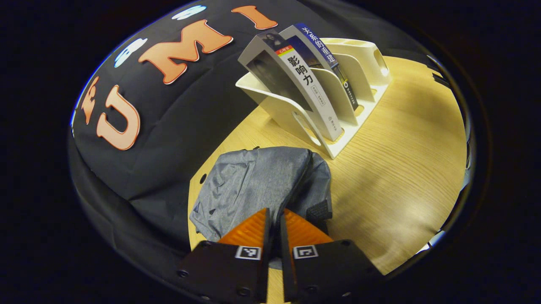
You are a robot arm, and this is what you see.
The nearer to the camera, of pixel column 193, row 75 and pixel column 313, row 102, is pixel column 313, row 102.
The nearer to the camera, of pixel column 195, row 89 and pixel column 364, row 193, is pixel column 364, row 193.
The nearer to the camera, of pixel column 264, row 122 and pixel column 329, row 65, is pixel column 329, row 65.
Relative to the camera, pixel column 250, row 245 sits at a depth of 74 mm.
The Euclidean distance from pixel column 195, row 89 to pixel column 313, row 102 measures 529 mm.
